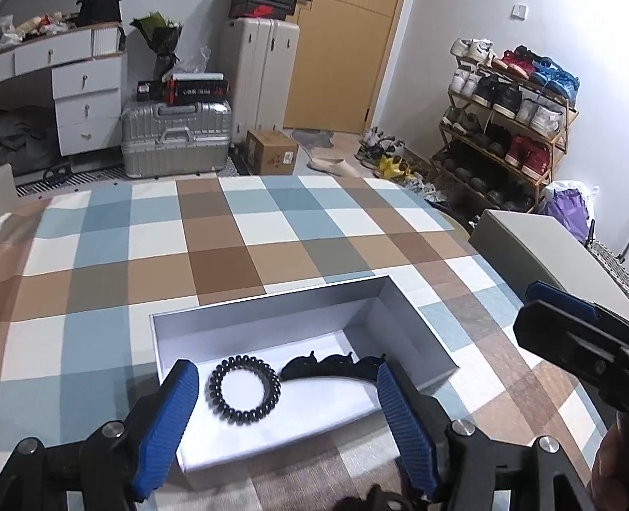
How far off is the wooden door @ (339, 31) from whoever took this picture, in mm? Tell me briefly. About 1780 mm.
How far off is the surface at (17, 280) from whoever took this picture, in mm? Tell me briefly. About 220 mm.
How far off is the shallow white box @ (267, 316) from whoever took this picture, in mm? Tell me briefly. About 216 mm.
How far off is the checked cloth @ (210, 243) from whoever took this picture, in mm? Tell me briefly. About 331 mm.
How far off is the black scalloped hair clip @ (329, 365) from whoever took this picture, in mm? Tell me briefly. About 234 mm.
